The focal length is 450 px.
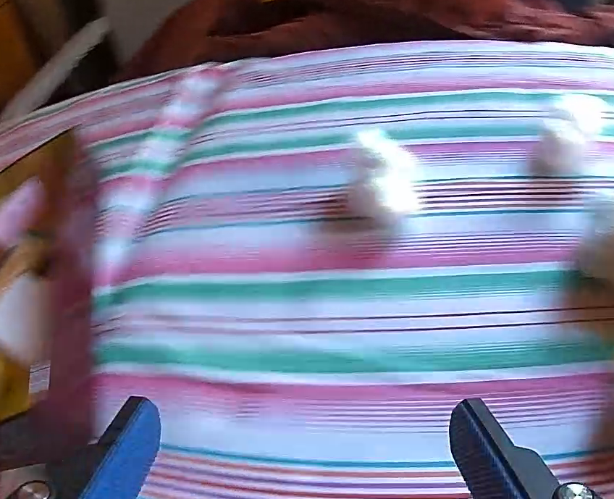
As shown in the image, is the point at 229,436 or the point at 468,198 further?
the point at 468,198

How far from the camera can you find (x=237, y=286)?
260mm

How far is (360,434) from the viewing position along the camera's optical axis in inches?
7.43

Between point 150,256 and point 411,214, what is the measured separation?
0.574ft

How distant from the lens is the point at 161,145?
390 mm

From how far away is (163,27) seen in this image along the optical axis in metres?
0.591

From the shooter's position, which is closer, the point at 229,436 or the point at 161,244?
the point at 229,436

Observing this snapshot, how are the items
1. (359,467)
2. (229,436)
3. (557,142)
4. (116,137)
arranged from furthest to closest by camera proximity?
(116,137) > (557,142) > (229,436) > (359,467)

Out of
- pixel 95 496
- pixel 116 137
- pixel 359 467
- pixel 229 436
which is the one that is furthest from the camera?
pixel 116 137

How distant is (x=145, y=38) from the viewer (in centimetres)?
96.3

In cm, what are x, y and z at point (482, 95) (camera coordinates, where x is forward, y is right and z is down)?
(33.4, 14.5, -12.9)

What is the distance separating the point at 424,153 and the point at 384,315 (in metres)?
0.134

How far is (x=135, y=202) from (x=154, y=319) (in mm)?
132

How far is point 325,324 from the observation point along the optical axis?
0.231 m

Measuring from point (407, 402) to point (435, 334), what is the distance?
0.039m

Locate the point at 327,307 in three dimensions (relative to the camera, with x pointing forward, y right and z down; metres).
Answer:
(0.238, 0.011, 0.031)

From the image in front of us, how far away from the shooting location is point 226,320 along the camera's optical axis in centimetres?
24.5

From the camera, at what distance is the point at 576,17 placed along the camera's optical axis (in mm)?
447

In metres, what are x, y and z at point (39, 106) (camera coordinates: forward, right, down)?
(0.763, -0.544, -0.304)

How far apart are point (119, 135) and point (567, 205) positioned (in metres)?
0.407

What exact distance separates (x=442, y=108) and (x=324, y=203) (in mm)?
133

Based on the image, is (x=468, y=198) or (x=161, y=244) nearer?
(x=468, y=198)

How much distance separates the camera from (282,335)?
0.761 ft
